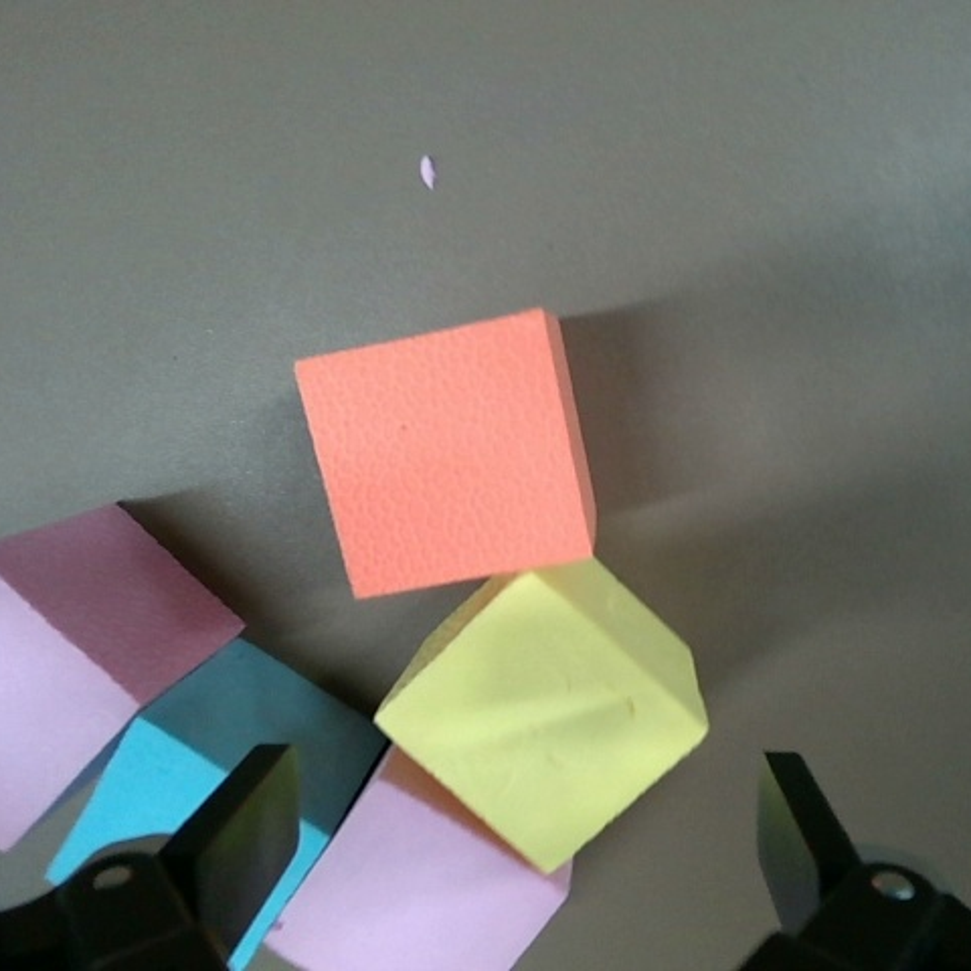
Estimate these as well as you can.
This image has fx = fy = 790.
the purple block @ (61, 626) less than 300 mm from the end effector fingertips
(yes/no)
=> Yes
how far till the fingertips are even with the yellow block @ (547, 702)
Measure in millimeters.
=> 33 mm in the pointing direction.
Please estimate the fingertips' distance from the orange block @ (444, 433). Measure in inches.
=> My estimate: 3.2 in.
